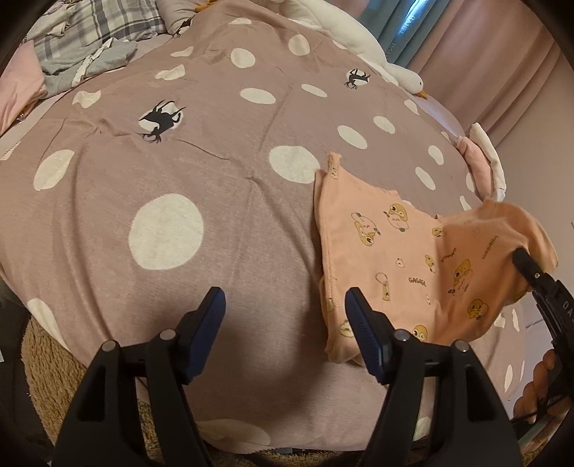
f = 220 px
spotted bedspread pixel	(222, 187)
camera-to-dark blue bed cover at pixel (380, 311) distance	not in view
